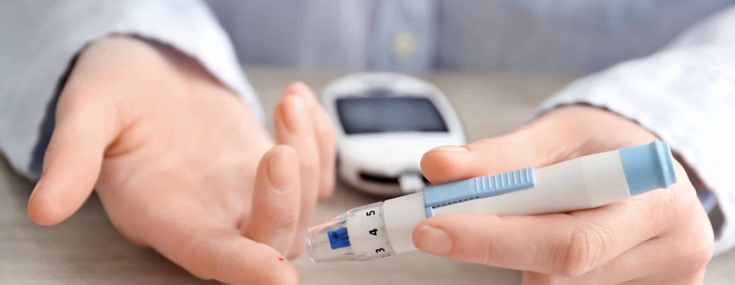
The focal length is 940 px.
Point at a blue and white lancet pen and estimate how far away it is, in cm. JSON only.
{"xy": [494, 200], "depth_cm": 27.2}
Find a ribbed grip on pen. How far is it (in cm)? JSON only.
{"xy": [478, 188], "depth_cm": 27.5}
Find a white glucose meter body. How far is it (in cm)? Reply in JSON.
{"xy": [388, 130], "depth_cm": 41.2}
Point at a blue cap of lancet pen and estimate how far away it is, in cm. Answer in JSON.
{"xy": [648, 167], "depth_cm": 25.6}
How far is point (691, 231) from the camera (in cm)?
30.4
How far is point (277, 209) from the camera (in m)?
0.303
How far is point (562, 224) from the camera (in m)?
0.272
